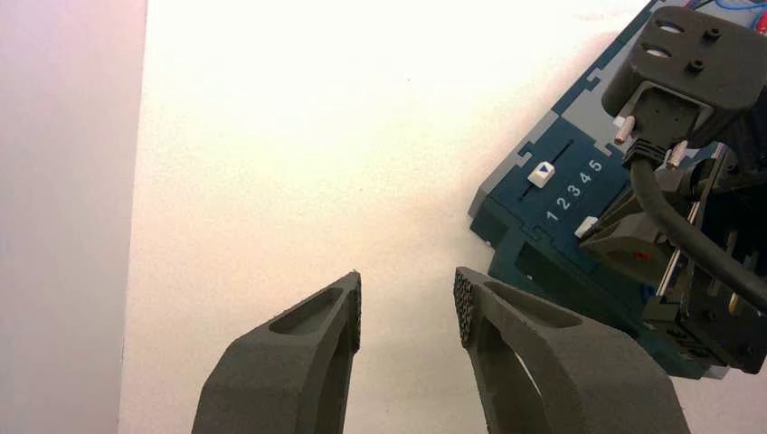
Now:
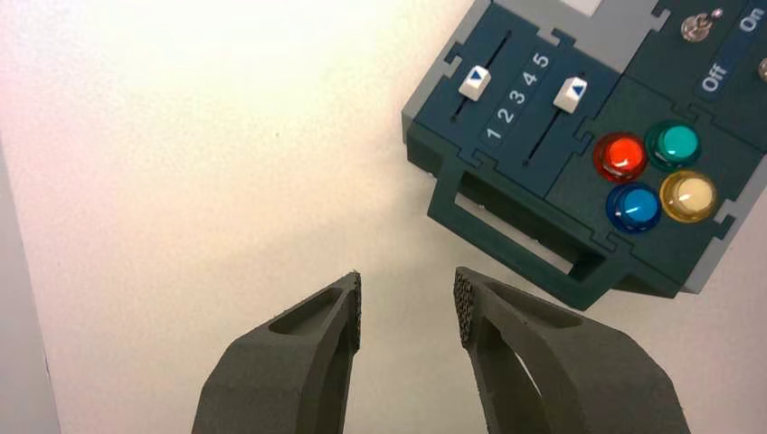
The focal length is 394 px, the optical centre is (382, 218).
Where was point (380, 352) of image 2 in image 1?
[420, 394]
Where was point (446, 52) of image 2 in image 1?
[519, 148]
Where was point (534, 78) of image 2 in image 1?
[588, 178]
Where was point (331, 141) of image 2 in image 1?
[405, 202]
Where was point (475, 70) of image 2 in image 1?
[543, 165]
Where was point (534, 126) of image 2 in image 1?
[585, 215]
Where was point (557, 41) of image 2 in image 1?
[609, 153]
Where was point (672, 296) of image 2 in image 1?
[697, 378]
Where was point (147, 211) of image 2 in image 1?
[239, 234]
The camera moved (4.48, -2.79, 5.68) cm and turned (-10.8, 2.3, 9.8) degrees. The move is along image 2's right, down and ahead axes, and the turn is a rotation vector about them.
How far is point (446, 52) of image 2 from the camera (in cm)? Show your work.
In image 1: (519, 148)
Lens distortion: small
With the camera's turn undone = (519, 148) rotated by (10.8, -2.3, -9.8) degrees = (488, 47)
Shift in x = 488 - 446 = 42 px
Pixels from centre = 488 - 382 = 106 px
Depth = (focal length · move right - pixels from centre · move ahead) / shift = (394 · 4.48 - 106 · 5.68) / 42 = (1765.12 - 602.08) / 42 = 1163.04 / 42 = 27.7 cm
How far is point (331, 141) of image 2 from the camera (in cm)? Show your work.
In image 1: (405, 202)
Lens distortion: small
With the camera's turn undone = (405, 202) rotated by (10.8, -2.3, -9.8) degrees = (380, 124)
Shift in x = 380 - 331 = 49 px
Pixels from centre = 380 - 382 = -2 px
Depth = (focal length · move right - pixels from centre · move ahead) / shift = (394 · 4.48 - (-2) · 5.68) / 49 = (1765.12 - (-11.36)) / 49 = 1776.48 / 49 = 36.3 cm
